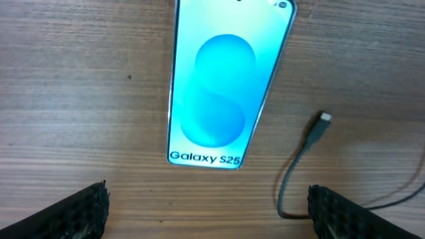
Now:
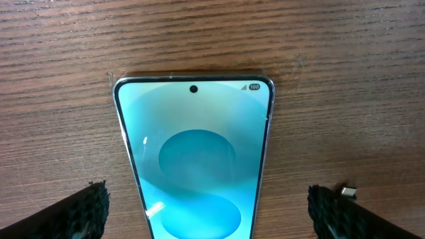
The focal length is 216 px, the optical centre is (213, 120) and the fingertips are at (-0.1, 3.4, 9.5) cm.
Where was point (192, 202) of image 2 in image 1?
[211, 105]
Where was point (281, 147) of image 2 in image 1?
[286, 68]
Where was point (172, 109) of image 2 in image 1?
[218, 13]
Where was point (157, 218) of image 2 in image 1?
[177, 117]
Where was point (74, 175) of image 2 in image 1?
[116, 66]
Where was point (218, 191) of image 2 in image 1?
[233, 97]
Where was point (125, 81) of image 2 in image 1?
out of view
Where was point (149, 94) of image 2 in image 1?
out of view
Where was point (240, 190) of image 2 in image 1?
[250, 98]
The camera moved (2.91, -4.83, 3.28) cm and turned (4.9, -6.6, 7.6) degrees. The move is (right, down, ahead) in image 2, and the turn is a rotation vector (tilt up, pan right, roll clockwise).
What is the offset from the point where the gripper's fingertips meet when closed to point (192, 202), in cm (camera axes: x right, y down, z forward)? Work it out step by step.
Same point in image 1: (211, 105)
Lens distortion: small
Without the rotation = (211, 105) rotated by (-4.9, 6.6, -7.6) degrees = (235, 122)
Shift in y = 122 - 202 = -80 px
Pixels from centre = 122 - 120 = 2 px
Depth = (focal length * move down - pixels from centre * move ahead) / shift = (216 * (-4.83) - 2 * 3.28) / (-80) = (-1043.28 - 6.56) / (-80) = -1049.84 / (-80) = 13.1 cm
Right of the camera = (x - centre x) * depth / focal length = (192 - 213) * 13.1 / 216 = -1.3 cm
Down from the camera = (y - centre y) * depth / focal length = (202 - 120) * 13.1 / 216 = 5.0 cm
Offset = (right, down, depth) - fingertips = (-1.3, 5.0, 13.1) - (-0.1, 3.4, 9.5) = (-1.2, 1.6, 3.6) cm
Between the fingers? no
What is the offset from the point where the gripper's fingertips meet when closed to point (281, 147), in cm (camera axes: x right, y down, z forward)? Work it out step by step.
Same point in image 1: (286, 68)
Lens distortion: small
Without the rotation = (286, 68) rotated by (-4.9, 6.6, -7.6) degrees = (307, 74)
Shift in y = 74 - 147 = -73 px
Pixels from centre = 74 - 120 = -46 px
Depth = (focal length * move down - pixels from centre * move ahead) / shift = (216 * (-4.83) - (-46) * 3.28) / (-73) = (-1043.28 - (-150.88)) / (-73) = -892.4 / (-73) = 12.2 cm
Right of the camera = (x - centre x) * depth / focal length = (281 - 213) * 12.2 / 216 = 3.8 cm
Down from the camera = (y - centre y) * depth / focal length = (147 - 120) * 12.2 / 216 = 1.5 cm
Offset = (right, down, depth) - fingertips = (3.8, 1.5, 12.2) - (-0.1, 3.4, 9.5) = (3.9, -1.9, 2.7) cm
Between the fingers? no
